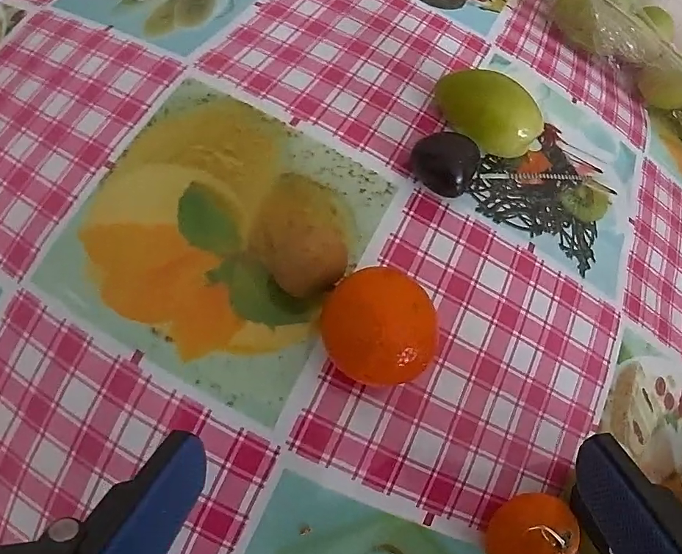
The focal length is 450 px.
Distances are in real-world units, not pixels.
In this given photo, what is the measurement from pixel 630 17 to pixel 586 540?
30.3cm

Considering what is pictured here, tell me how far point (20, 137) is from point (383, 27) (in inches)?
7.91

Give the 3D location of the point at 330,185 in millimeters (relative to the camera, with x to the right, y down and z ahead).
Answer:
(-5, -39, 190)

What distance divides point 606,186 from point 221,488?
0.251 meters

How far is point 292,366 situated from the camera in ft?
0.534

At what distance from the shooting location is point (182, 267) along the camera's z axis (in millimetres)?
166

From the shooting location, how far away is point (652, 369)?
19.4cm

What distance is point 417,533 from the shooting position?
0.490 feet

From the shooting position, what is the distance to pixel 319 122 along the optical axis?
0.655ft

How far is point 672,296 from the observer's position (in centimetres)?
21.5

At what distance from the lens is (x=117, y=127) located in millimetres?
180

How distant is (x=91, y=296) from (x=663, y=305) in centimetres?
28.7

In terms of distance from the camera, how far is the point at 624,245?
217 mm

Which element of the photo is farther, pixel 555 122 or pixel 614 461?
pixel 555 122

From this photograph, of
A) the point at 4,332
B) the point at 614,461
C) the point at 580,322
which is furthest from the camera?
the point at 580,322

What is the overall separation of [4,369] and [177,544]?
0.094m

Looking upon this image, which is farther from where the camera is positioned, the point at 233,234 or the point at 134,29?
the point at 134,29

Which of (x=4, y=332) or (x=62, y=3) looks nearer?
(x=4, y=332)

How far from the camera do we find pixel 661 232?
0.228m

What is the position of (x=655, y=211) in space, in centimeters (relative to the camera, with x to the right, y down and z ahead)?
(19.5, -4.4, 23.2)

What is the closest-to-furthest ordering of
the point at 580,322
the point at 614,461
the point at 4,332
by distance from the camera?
the point at 614,461 < the point at 4,332 < the point at 580,322

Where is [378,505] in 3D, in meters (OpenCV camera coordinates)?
(0.012, 0.084, 0.150)

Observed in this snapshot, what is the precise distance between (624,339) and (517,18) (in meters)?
0.228
